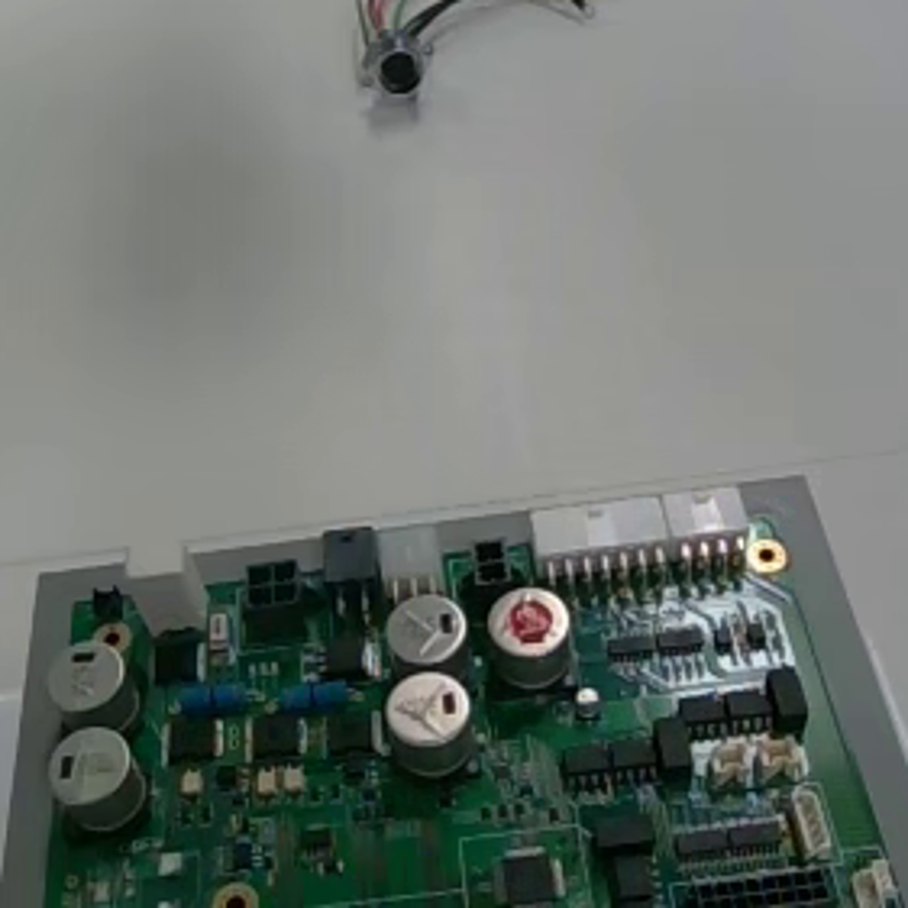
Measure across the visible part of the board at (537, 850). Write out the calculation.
Physical span ≈ 17.2 cm
Edges: (44, 906), (872, 812)
Span in pixels = sqrt((872 - 44)^2 + (906 - 812)^2) = 833 px
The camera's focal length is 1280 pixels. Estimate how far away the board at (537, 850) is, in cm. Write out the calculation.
Distance from the camera = focal length * physical span / span in pixels = 1280 * 17.2 / 833 = 26.4 cm
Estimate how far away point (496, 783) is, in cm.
27.1
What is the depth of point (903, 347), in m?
0.53
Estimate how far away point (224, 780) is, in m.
0.28
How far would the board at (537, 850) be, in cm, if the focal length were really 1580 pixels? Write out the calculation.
Distance from the camera = focal length * physical span / span in pixels = 1580 * 17.2 / 833 = 32.6 cm
